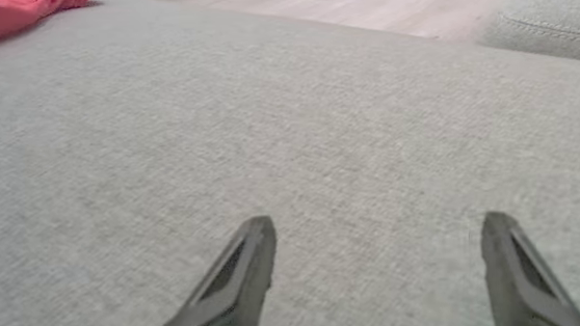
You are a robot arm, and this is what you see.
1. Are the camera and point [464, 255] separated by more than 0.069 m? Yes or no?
yes
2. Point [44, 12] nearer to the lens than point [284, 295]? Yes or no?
no
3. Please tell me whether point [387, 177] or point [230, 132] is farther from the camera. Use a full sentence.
Of the pair point [387, 177] and point [230, 132], the one farther out is point [230, 132].
